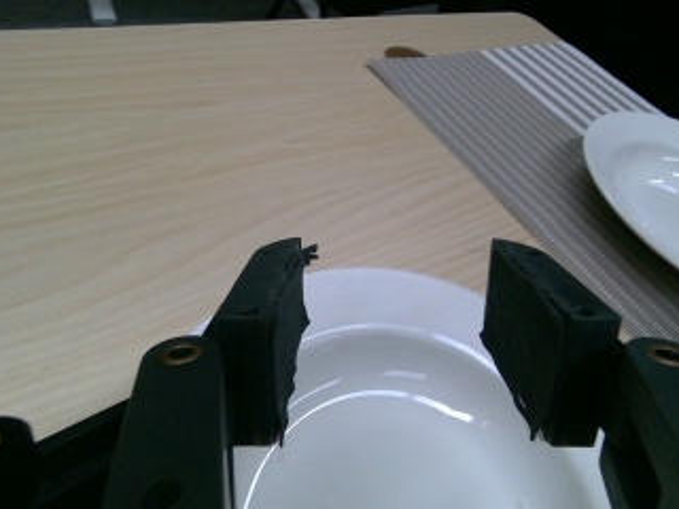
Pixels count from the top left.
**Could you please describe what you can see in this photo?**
Two dark gripper fingers are held over a shiny, round dish on a wooden-looking table. To the right, another dish rests on a striped mat. The background beyond the table is mostly dark.

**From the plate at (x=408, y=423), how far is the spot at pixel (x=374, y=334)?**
~4.3 cm

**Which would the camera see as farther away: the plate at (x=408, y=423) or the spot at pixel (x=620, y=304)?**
the spot at pixel (x=620, y=304)

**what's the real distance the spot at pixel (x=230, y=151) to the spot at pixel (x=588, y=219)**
~26.9 cm

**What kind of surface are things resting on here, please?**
They are on a table with a light wood-grain top, partly covered by a mat.

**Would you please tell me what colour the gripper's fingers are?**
The gripper's fingers are black.

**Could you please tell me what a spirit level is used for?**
A spirit level is used to check whether a surface is perfectly horizontal or vertical.

